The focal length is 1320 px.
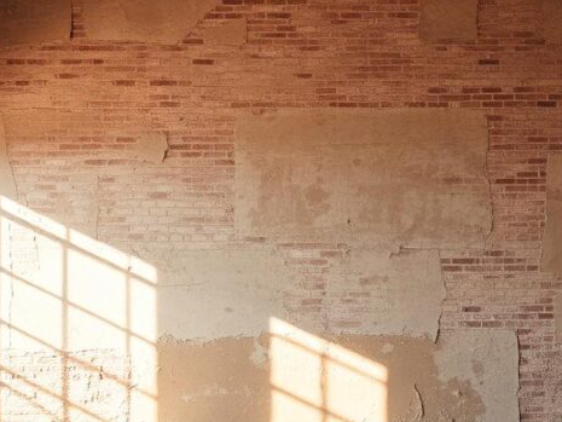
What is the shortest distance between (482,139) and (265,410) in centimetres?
331

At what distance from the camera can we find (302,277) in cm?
1263

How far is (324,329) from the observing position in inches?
496

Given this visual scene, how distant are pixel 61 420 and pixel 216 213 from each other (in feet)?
7.97

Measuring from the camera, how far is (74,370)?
12.5 m

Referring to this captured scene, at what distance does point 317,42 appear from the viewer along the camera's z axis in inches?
505

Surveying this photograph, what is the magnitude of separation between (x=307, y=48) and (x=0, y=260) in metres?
3.57

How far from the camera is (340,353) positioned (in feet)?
41.3

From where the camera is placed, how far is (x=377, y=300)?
41.3ft

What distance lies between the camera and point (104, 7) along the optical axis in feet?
42.1

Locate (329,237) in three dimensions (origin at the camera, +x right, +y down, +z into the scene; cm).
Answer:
(46, 25, 1267)

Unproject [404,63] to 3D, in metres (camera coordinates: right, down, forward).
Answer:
(1.20, -1.43, 12.81)

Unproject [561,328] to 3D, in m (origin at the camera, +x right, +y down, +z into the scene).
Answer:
(2.67, 1.11, 12.61)

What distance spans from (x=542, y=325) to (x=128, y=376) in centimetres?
394

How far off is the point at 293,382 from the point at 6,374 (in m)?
2.71

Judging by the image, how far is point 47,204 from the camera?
41.7 feet

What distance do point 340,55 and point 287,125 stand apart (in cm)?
86

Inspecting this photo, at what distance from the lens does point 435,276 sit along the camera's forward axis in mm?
12631
